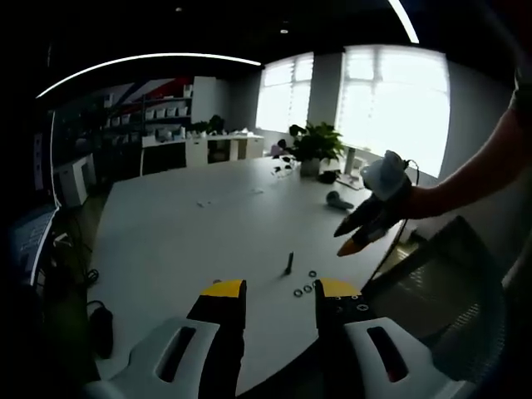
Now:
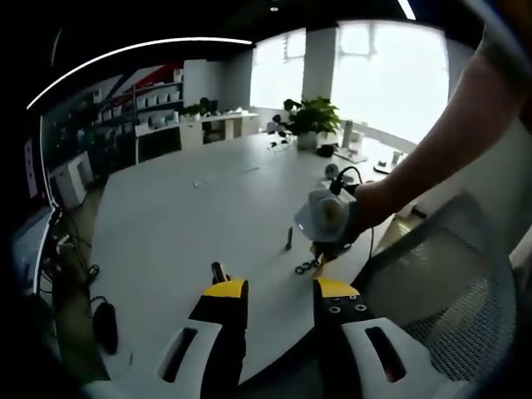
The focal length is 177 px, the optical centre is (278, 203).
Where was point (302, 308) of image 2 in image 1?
[300, 330]
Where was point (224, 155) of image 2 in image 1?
[228, 175]
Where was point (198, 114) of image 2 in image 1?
[204, 132]
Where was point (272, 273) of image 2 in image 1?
[271, 294]
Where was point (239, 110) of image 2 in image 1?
[245, 131]
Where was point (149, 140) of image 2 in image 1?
[154, 152]
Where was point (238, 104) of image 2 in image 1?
[244, 125]
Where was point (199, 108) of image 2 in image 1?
[206, 126]
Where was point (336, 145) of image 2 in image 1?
[338, 171]
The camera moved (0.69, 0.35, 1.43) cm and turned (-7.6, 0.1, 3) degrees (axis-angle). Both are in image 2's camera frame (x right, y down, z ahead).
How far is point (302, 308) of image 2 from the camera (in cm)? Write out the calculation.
In image 1: (300, 330)
Lens distortion: too large to triangulate
Depth by eye ≈ 26.6 cm
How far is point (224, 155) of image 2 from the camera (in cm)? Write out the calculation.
In image 1: (228, 175)
Lens distortion: small
With the camera's turn undone = (228, 175) rotated by (7.6, -0.1, -3) degrees = (224, 153)
Disparity in y = 153 − 155 = -2 px, too small to triangulate
Depth by eye ≈ 92.0 cm
